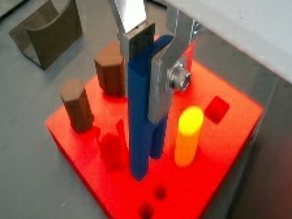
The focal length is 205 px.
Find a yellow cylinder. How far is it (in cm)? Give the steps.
Pixel: (188, 136)
Edges: (176, 133), (198, 138)
Size in pixels = √((198 - 176)² + (138 - 133)²) = 23 px
Real size ≈ 2.5 cm
Distance = focal length × real size / size in pixels = 205 × 2.5 / 23 = 22.3 cm
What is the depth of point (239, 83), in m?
0.38
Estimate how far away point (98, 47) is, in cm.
46.2
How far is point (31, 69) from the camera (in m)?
0.45
